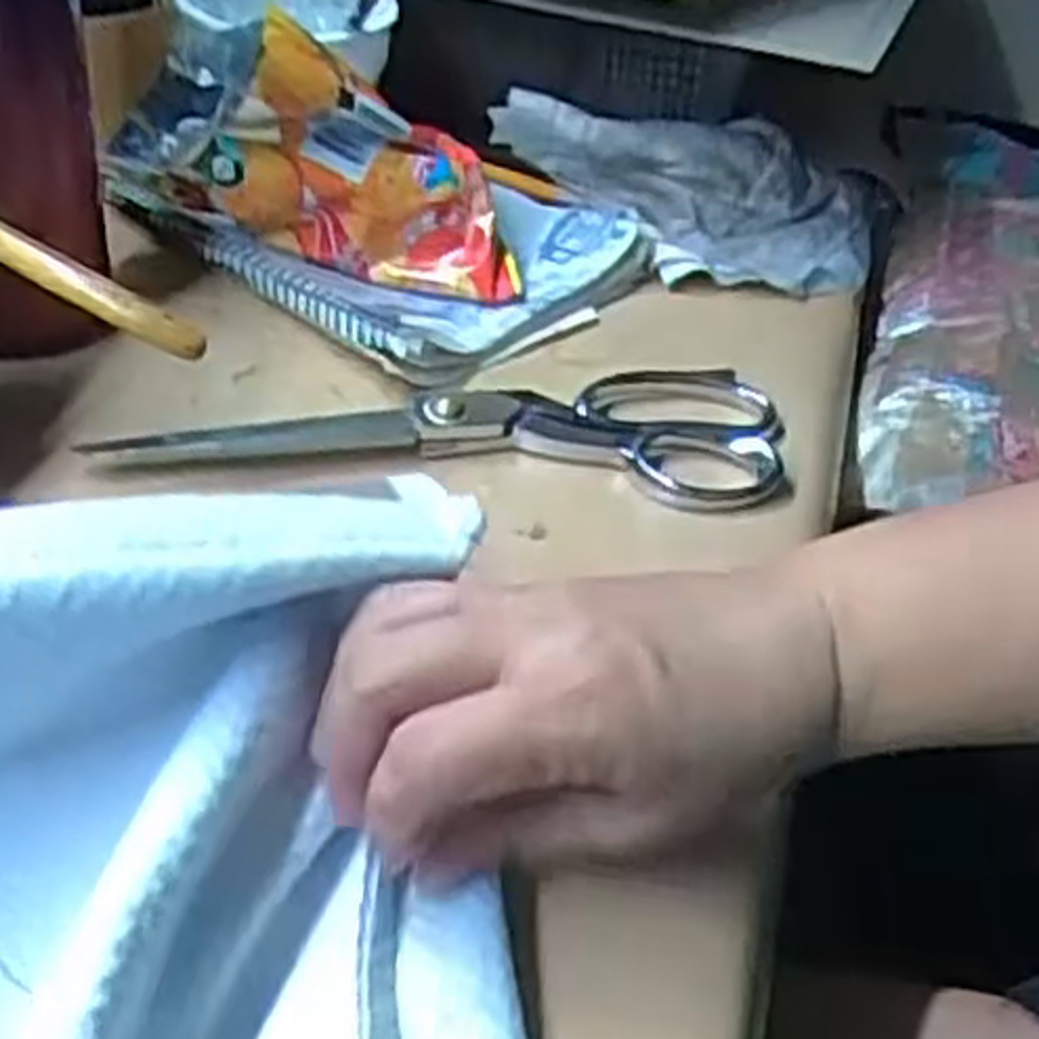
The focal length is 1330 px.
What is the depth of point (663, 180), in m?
0.571
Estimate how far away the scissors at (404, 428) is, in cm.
47.2
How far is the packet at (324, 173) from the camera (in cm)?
52.2
